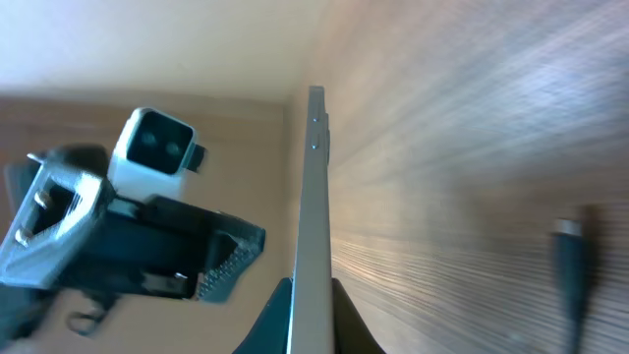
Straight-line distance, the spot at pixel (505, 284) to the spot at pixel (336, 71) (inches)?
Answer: Just about 14 inches.
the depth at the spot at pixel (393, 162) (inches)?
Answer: It's about 11 inches away.
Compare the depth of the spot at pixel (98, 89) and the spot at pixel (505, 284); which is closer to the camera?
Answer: Closer: the spot at pixel (505, 284)
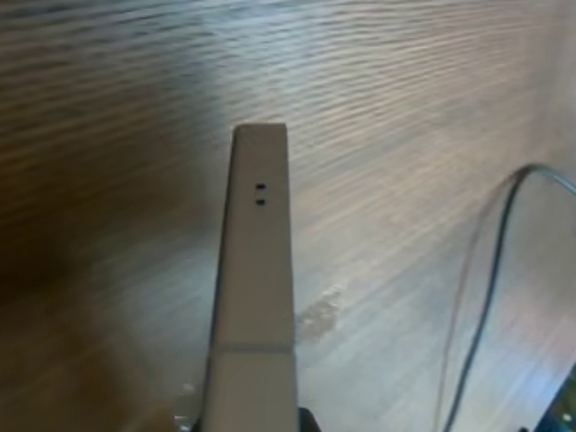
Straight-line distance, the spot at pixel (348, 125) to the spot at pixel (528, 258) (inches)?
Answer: Just about 10 inches.
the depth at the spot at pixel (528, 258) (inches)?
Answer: It's about 15 inches away.
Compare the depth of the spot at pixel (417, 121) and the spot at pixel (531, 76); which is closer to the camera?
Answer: Closer: the spot at pixel (417, 121)
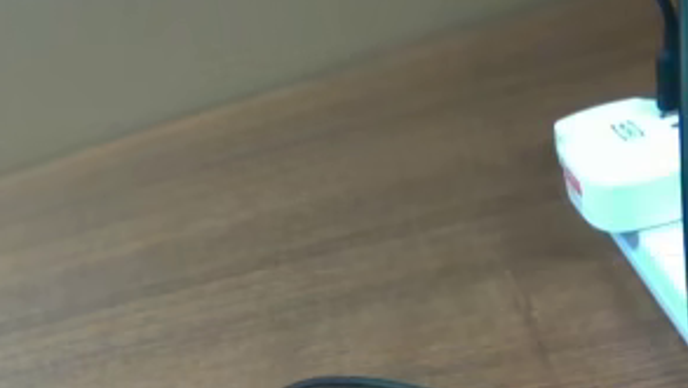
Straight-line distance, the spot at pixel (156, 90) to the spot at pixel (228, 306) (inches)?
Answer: Just about 11 inches.
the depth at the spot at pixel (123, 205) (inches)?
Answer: It's about 20 inches away.
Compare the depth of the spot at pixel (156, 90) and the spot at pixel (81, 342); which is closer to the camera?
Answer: Closer: the spot at pixel (81, 342)
